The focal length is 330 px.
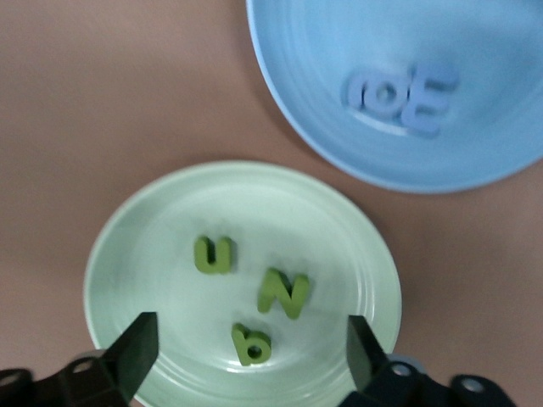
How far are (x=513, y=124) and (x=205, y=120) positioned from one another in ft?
0.576

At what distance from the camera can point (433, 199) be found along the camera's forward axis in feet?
0.681

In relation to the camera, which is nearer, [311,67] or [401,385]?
[401,385]

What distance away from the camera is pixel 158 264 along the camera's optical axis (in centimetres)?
21.6

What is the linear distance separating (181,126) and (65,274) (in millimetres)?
134

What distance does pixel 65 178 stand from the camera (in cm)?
20.8

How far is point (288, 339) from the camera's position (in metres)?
0.233

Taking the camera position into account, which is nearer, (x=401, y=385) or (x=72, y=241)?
(x=401, y=385)

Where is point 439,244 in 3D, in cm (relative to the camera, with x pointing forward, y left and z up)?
(21.6, -11.0, -2.5)

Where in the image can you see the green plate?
[136,229]

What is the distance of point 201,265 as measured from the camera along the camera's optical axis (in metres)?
0.209

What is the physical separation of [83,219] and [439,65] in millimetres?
235

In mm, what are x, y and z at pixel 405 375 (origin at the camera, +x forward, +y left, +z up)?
(102, -41, -53)

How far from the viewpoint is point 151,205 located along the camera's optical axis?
0.193 m

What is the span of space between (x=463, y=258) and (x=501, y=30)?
13.6cm

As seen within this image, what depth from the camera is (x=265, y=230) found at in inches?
8.24

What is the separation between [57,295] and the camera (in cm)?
23.2

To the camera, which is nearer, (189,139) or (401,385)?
(401,385)
